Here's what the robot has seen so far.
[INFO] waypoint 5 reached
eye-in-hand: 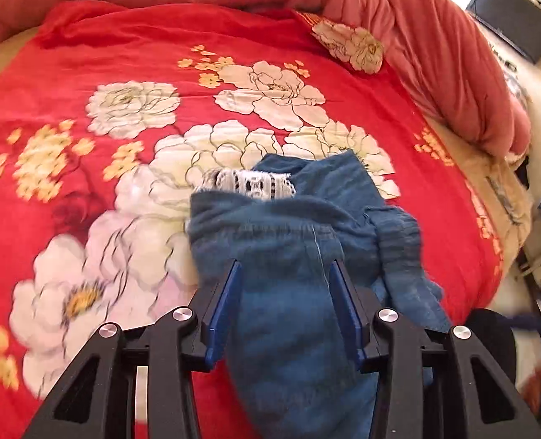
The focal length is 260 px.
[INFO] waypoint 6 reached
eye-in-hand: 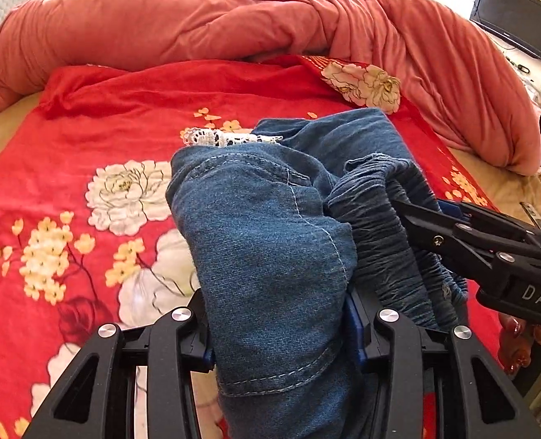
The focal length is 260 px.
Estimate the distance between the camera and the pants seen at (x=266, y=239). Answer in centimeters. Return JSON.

{"estimate_cm": 8.6}

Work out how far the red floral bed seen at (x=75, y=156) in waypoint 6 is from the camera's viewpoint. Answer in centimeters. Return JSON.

{"estimate_cm": 25.5}

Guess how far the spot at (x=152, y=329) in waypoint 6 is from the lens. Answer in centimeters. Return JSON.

{"estimate_cm": 7.0}

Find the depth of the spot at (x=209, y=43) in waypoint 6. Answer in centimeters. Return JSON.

{"estimate_cm": 38.2}

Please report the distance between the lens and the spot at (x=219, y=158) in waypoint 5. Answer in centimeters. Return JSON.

{"estimate_cm": 22.8}

